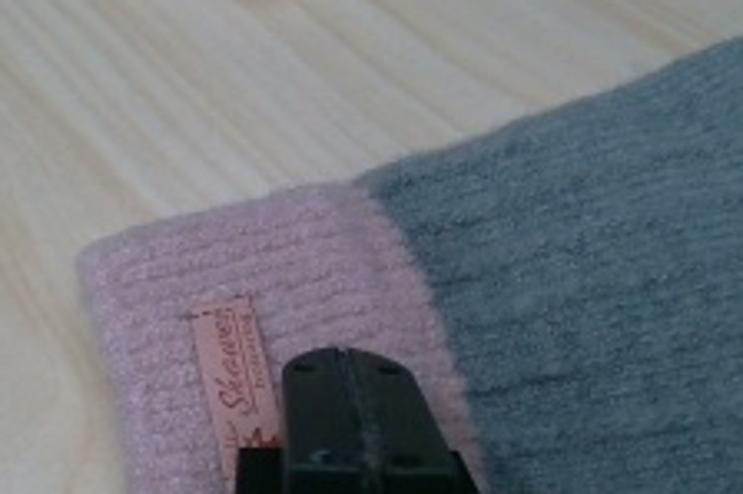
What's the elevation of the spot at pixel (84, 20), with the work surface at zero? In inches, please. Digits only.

0.0

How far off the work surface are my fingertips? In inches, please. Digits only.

0.6

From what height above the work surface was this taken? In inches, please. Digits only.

4.7

